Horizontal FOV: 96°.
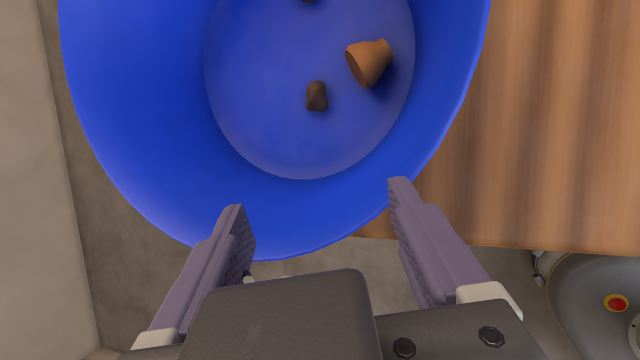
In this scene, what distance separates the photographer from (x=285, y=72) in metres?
0.329

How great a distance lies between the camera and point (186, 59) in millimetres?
345

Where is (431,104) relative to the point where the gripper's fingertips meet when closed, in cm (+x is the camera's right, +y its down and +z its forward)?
(7.4, -6.7, 3.2)

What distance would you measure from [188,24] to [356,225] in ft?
1.015

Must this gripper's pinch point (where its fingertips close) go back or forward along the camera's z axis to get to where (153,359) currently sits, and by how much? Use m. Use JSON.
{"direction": "back", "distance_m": 0.088}

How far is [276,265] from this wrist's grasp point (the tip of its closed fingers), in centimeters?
131.6

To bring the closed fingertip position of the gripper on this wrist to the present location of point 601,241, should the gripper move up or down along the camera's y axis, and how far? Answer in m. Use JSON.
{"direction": "down", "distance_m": 0.036}

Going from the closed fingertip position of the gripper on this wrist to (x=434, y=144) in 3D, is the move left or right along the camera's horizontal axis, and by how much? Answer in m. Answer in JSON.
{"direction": "right", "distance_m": 0.064}

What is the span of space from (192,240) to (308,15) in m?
0.253

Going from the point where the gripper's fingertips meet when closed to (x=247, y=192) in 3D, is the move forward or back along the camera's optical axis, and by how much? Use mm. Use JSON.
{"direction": "forward", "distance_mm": 154}

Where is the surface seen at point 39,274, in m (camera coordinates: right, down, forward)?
(-1.684, 0.567, 1.744)

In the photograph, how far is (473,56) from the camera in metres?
0.147

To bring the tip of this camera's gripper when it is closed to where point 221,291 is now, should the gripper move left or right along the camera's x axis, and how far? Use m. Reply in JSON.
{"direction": "left", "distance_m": 0.018}

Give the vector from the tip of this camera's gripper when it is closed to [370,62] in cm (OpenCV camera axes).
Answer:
(4.6, -12.2, 10.1)

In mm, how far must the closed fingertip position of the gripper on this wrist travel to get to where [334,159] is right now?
171

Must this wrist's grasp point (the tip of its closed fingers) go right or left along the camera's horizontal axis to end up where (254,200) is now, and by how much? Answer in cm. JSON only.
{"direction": "left", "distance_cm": 6.7}

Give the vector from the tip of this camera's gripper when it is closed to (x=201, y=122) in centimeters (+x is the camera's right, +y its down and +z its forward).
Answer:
(-14.3, -8.8, 19.6)

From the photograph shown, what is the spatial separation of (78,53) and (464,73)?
326 mm

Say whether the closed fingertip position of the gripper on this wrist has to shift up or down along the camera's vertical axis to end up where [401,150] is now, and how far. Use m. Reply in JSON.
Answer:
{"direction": "up", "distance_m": 0.039}

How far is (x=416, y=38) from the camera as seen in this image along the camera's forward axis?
0.269 meters
